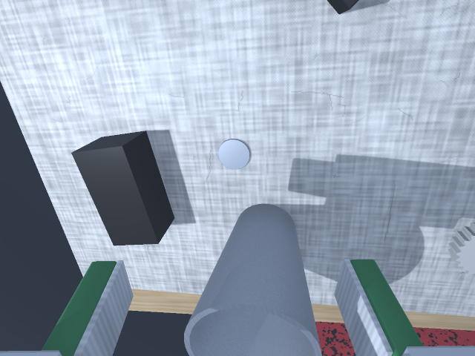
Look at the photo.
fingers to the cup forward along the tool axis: 0.5 inches
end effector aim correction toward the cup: 0.5 inches right; 0.7 inches down
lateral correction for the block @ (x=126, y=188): Left
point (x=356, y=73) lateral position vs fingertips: 3.0 inches right
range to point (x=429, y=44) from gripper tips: 6.5 inches
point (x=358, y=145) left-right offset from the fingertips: 3.3 inches right
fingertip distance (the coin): 4.2 inches
